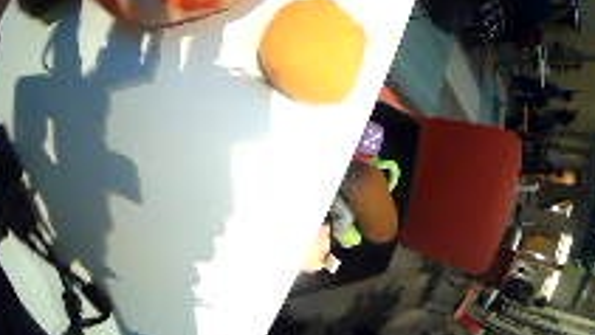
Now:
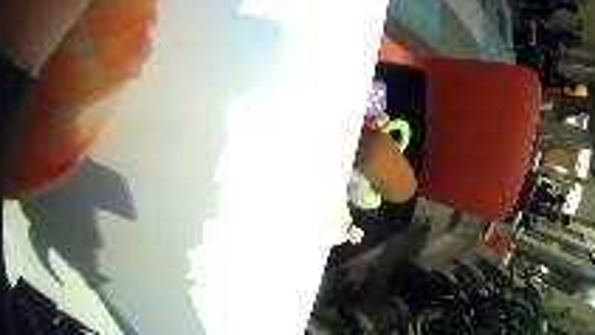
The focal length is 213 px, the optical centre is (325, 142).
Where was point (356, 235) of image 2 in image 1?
[333, 264]
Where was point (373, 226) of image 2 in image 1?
[349, 266]
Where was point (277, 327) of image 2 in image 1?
[244, 308]
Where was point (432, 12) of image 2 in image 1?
[433, 87]
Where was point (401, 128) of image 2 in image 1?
[391, 168]
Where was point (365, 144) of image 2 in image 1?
[357, 174]
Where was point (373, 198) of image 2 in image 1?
[353, 235]
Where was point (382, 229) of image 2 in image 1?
[356, 270]
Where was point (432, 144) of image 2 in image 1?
[416, 196]
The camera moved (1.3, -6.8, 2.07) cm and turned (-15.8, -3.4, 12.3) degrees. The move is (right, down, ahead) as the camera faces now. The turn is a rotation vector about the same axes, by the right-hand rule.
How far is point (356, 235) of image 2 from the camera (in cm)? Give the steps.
Match in image 1: (333, 264)
Lens distortion: too large to triangulate
Estimated depth ≈ 39.8 cm
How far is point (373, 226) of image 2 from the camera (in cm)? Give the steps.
Match in image 1: (349, 266)
Lens distortion: too large to triangulate
Estimated depth ≈ 51.4 cm
